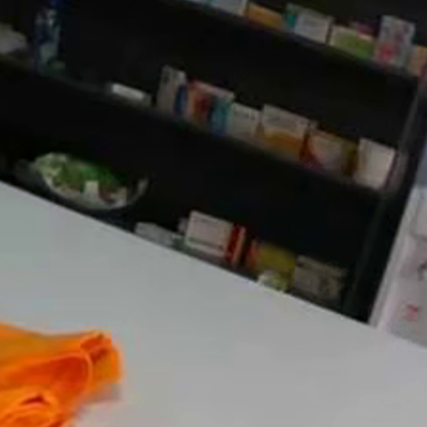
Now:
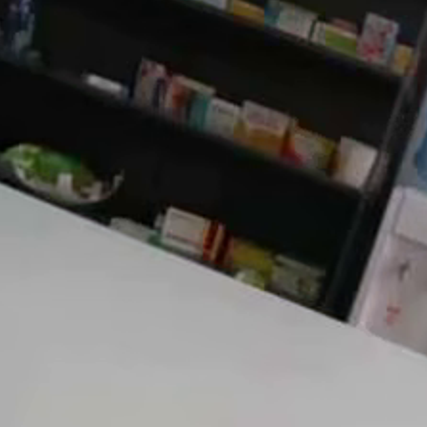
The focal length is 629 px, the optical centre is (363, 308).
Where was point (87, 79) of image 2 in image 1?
[110, 88]
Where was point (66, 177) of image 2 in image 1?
[92, 184]
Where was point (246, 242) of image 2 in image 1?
[267, 244]
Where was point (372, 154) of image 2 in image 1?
[390, 154]
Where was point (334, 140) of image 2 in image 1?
[353, 142]
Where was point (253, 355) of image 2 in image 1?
[277, 356]
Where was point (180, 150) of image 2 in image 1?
[202, 155]
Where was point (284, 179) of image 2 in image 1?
[304, 180]
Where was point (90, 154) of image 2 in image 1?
[115, 161]
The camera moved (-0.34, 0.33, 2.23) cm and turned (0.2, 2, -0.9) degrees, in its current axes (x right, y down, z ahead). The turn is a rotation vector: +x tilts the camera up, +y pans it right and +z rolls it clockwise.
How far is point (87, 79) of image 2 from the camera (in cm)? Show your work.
In image 1: (110, 88)
Lens distortion: small
Without the rotation = (110, 88) rotated by (-0.2, -2, 0.9) degrees = (88, 83)
Disparity in y = 83 - 79 = 4 px, too small to triangulate
Estimated depth ≈ 189.0 cm
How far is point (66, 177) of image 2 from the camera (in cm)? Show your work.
In image 1: (92, 184)
Lens distortion: small
Without the rotation = (92, 184) rotated by (-0.2, -2, 0.9) degrees = (68, 180)
Disparity in y = 180 - 177 = 3 px, too small to triangulate
Estimated depth ≈ 184.1 cm
